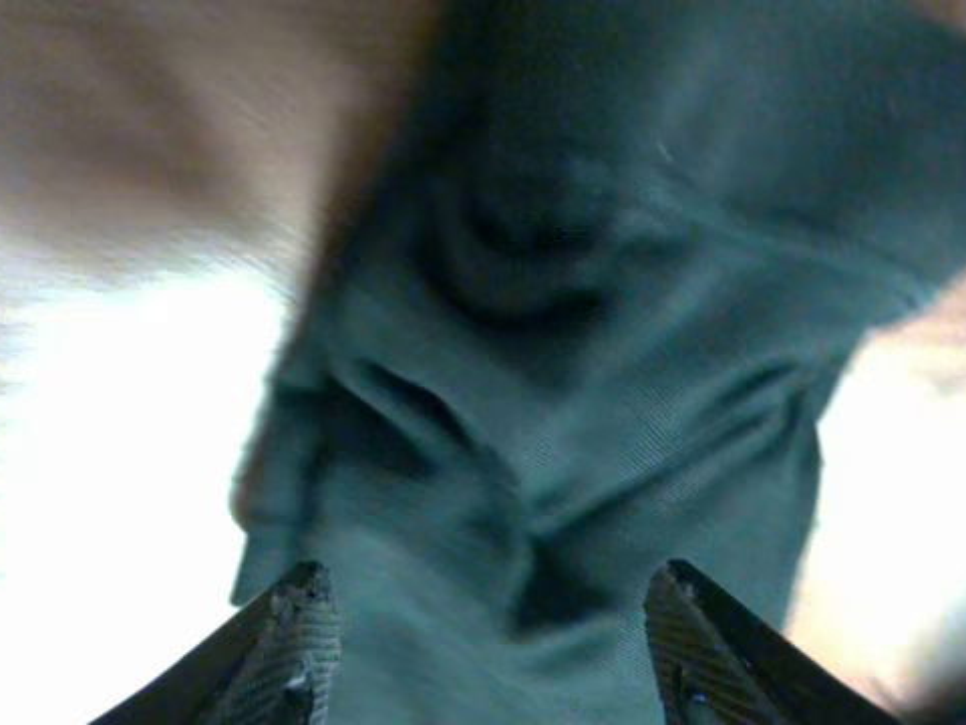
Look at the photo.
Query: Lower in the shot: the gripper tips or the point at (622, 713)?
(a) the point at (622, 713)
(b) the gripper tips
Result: (a)
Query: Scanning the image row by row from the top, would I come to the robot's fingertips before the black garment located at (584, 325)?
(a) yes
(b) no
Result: (b)
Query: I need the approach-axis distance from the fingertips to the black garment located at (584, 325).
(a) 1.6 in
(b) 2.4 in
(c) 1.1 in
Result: (b)
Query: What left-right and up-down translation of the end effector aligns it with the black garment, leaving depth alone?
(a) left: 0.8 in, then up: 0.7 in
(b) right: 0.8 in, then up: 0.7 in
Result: (b)
